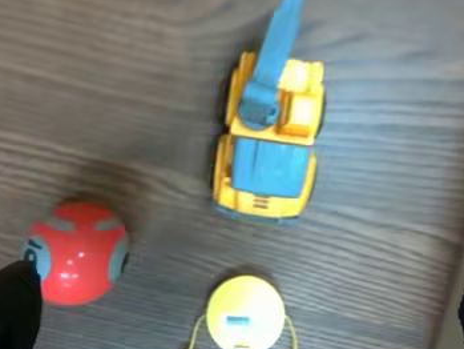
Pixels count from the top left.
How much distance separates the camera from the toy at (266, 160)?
~22.2 cm
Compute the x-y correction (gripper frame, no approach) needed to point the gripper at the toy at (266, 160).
Right: 0.6 cm and down: 3.9 cm
